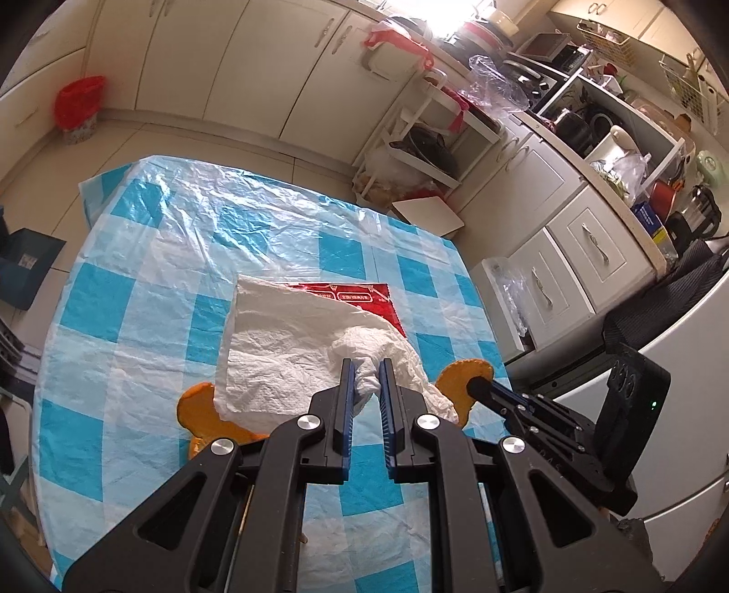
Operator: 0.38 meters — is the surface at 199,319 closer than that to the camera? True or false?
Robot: true
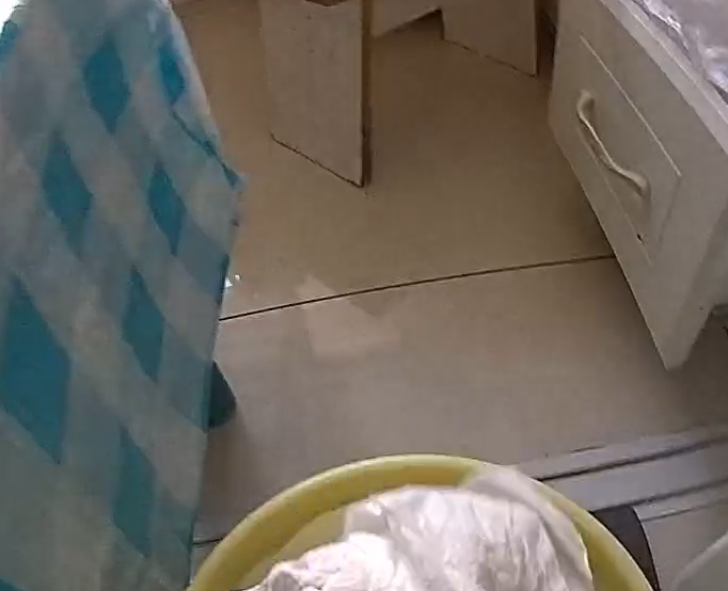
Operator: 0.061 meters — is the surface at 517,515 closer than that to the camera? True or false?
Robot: false
